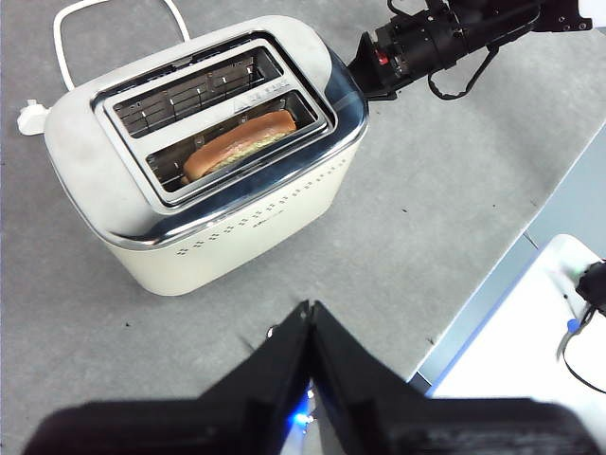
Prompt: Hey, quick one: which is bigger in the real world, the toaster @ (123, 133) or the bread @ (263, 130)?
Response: toaster

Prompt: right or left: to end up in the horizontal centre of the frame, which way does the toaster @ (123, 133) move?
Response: right

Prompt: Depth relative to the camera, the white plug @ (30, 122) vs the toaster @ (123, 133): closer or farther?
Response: farther

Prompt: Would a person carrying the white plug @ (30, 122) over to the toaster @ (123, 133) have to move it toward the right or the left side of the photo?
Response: right

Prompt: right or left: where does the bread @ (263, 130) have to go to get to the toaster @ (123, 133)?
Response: left

